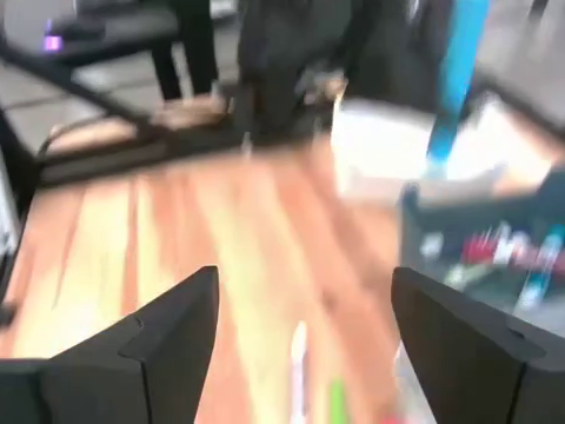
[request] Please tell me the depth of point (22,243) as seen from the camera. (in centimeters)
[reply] 44.5
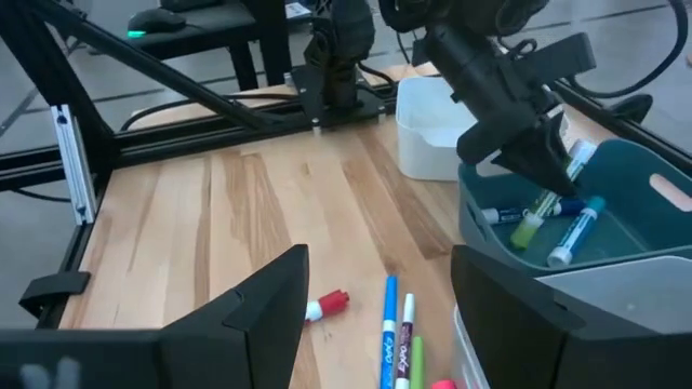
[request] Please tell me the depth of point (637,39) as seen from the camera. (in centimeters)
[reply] 285.5
